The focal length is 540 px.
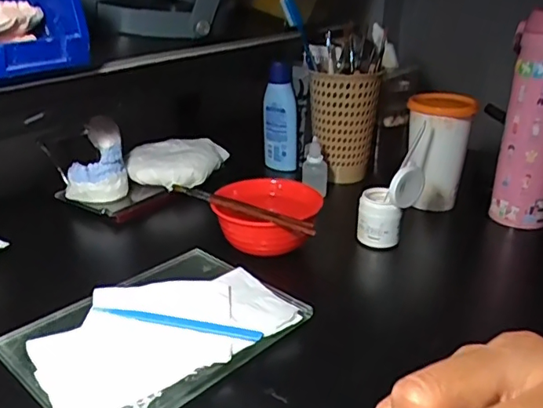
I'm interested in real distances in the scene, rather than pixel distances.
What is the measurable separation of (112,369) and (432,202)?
39.9 cm

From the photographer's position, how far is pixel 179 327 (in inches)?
16.30

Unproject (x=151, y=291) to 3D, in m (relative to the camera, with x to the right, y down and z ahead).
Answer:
(-0.098, 0.071, 0.439)

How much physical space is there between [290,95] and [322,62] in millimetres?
60

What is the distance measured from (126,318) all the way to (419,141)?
342mm

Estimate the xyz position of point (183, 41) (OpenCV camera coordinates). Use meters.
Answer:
(-0.102, -0.187, 0.624)

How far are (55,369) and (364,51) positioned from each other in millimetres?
507

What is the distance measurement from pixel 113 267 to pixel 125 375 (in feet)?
0.976

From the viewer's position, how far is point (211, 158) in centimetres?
68.1

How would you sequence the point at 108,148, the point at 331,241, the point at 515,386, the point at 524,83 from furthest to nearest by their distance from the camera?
the point at 331,241
the point at 108,148
the point at 524,83
the point at 515,386

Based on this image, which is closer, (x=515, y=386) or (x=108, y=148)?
(x=515, y=386)

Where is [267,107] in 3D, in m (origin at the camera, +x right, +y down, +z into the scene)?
(-0.005, -0.128, 0.716)

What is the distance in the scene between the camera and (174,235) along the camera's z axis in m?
0.653

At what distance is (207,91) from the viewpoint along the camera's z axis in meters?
0.798

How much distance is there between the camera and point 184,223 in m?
0.646

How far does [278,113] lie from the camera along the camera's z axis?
2.330 feet

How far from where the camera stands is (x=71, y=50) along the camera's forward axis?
1.450 ft

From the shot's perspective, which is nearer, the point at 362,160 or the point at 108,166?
the point at 108,166

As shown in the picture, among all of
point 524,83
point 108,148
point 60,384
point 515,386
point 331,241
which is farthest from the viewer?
point 331,241

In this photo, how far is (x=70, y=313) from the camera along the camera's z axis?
43.8 cm

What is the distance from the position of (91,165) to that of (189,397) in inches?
13.22

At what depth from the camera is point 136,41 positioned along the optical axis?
62.6 centimetres
